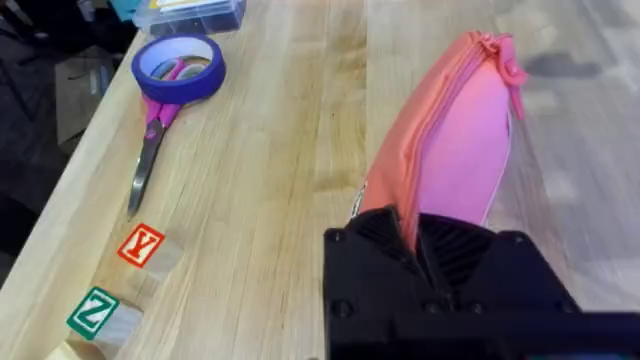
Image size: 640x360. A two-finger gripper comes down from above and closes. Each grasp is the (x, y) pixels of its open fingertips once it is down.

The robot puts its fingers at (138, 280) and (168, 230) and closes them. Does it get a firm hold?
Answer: Yes

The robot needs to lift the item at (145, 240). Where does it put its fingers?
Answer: [[117, 277], [195, 230]]

